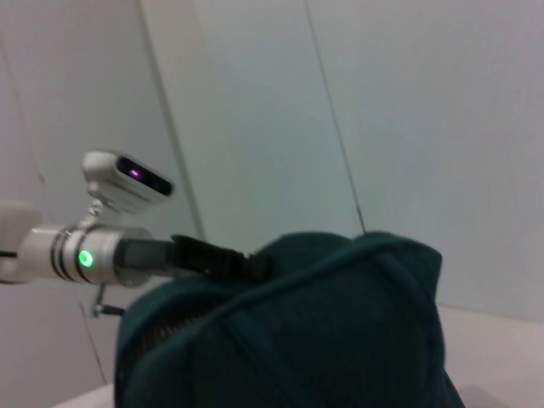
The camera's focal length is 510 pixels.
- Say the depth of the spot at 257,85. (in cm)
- In camera coordinates, the spot at 257,85 has a depth of 96.3 cm.
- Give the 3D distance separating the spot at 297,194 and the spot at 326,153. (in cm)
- From the spot at 297,194 to the spot at 326,153 it is 13.7 cm.
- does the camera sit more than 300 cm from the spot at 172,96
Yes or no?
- No
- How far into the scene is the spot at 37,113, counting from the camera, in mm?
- In this image, the depth of the spot at 37,113 is roughly 1375 mm.
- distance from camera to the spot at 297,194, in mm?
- Along the camera's viewing axis, the spot at 297,194 is 953 mm out.
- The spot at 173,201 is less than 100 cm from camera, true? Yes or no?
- No
